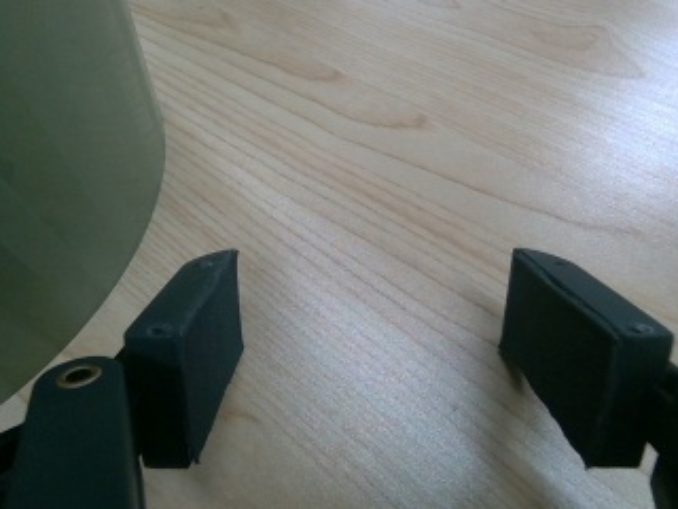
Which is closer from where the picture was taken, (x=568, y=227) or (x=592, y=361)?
(x=592, y=361)

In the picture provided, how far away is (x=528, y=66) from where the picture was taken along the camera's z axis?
15.4cm

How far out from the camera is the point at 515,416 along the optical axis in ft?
0.33

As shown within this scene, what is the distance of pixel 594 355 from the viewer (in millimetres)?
66

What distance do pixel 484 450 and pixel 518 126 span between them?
0.10m

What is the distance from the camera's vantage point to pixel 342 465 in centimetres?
9.5

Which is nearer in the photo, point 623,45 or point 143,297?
point 143,297

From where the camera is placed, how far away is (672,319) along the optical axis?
110 millimetres

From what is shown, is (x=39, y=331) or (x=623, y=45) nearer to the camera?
(x=39, y=331)

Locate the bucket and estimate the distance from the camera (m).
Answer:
(3, 202), 0.077 m

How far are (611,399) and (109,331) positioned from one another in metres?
0.10

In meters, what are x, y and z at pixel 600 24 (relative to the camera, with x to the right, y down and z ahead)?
(0.094, -0.083, 0.165)

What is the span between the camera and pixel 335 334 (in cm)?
10.9

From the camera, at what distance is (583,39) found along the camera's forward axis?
0.16 metres

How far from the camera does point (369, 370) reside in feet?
0.34

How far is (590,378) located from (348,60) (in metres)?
0.13

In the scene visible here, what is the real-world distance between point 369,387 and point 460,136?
0.262ft

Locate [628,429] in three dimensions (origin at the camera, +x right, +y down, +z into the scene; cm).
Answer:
(4.1, 2.5, 6.6)
